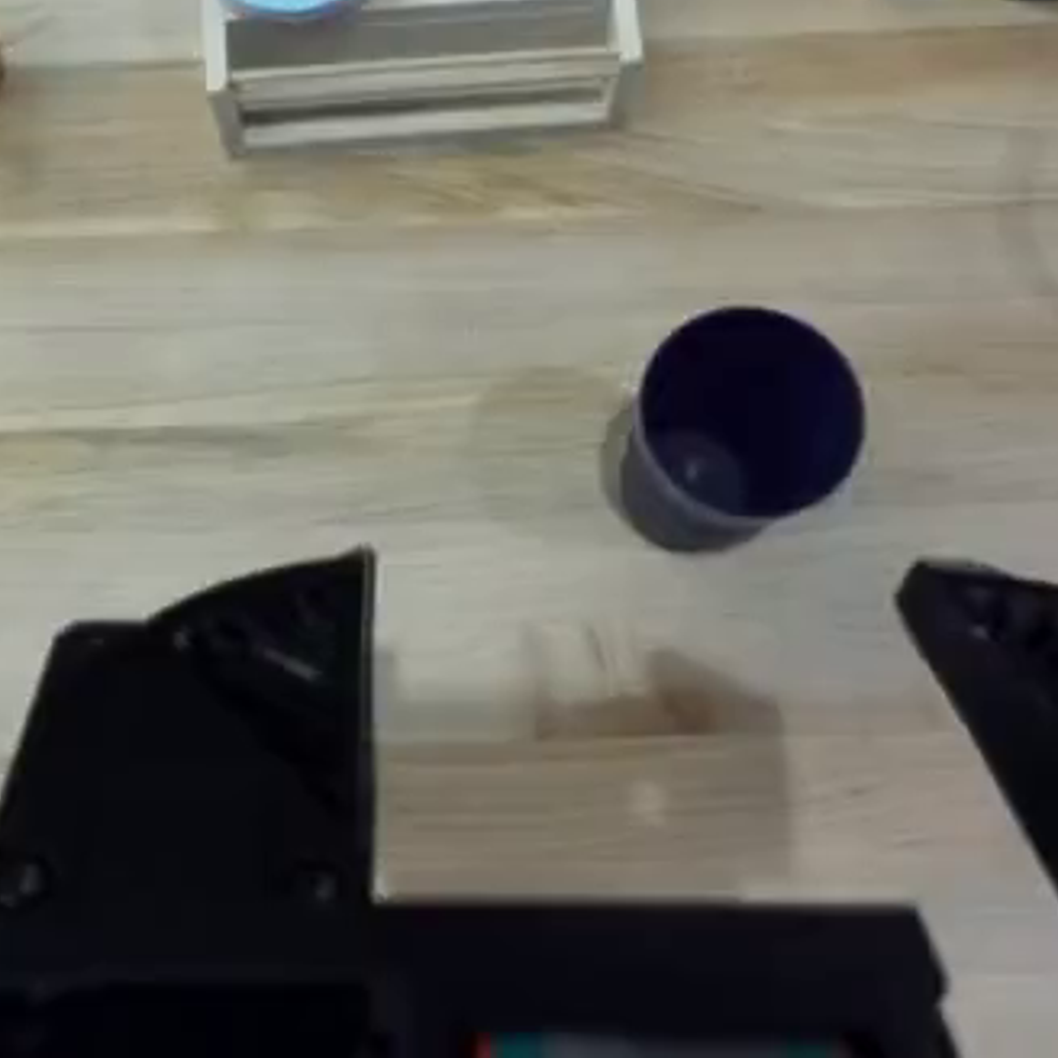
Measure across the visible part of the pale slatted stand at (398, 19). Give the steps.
Real span ≈ 18.2 cm
Endpoints: (206, 34), (633, 1)
Span in pixels = √((633 - 206)² + (34 - 1)²) = 428 px
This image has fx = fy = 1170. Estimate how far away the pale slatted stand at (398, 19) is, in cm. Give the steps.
Distance = focal length × real span / span in pixels = 1170 × 18.2 / 428 = 49.8 cm
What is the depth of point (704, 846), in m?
0.459
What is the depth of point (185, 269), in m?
0.530
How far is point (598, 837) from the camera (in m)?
0.461
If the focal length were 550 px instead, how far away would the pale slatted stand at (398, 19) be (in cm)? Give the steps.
Distance = focal length × real span / span in pixels = 550 × 18.2 / 428 = 23.4 cm
